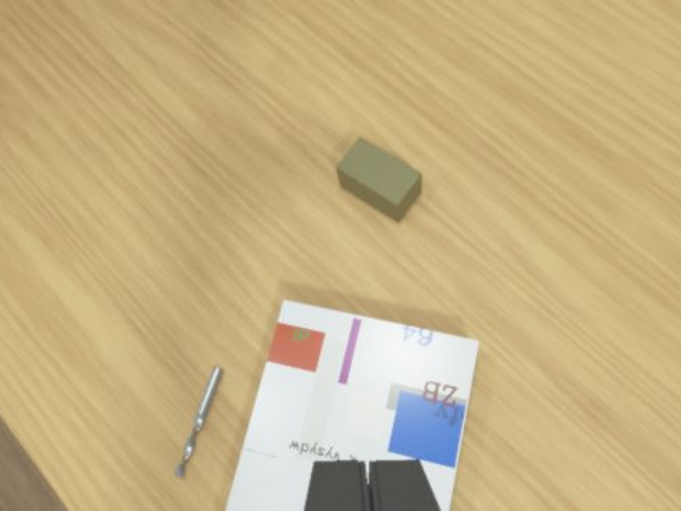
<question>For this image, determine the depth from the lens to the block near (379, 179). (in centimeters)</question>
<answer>Roughly 45.5 centimeters</answer>
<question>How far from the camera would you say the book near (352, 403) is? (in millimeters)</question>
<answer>Roughly 405 millimeters</answer>
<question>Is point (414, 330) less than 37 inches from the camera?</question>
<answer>Yes</answer>
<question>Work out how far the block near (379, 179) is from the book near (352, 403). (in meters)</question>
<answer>Roughly 0.156 meters</answer>
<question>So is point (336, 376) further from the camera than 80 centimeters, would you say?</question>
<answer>No</answer>
